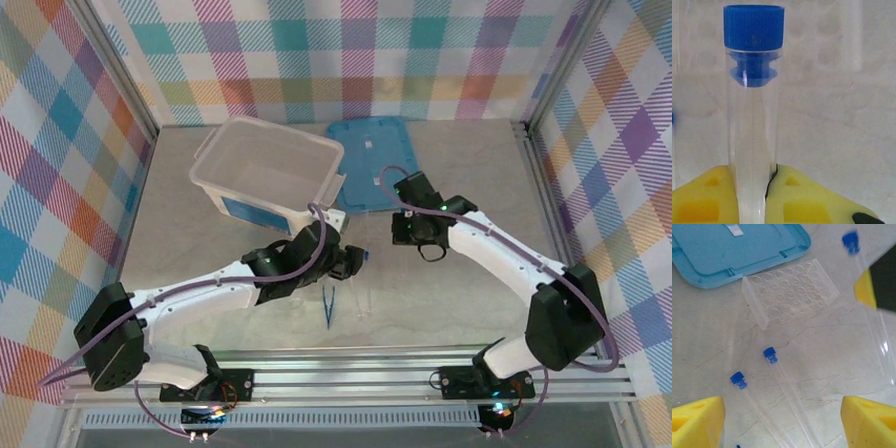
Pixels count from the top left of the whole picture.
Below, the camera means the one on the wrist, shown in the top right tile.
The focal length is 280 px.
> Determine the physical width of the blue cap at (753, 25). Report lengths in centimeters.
1.5 centimeters
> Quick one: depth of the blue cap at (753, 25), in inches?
2.7 inches
